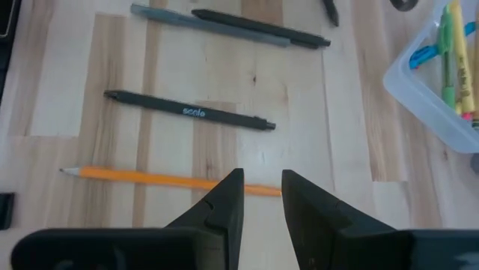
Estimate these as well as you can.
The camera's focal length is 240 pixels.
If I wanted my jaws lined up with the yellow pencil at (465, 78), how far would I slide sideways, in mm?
right 239

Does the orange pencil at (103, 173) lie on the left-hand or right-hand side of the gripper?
left

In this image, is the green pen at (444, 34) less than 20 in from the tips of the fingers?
Yes.

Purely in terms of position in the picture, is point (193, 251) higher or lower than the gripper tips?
Lower.

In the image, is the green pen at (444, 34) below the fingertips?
No.

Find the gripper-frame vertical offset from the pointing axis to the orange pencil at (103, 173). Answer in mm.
down 34

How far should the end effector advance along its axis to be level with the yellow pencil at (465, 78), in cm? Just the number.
17.8

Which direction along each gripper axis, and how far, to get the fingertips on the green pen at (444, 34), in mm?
right 221, up 68, forward 200

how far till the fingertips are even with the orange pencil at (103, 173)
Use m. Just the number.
0.064

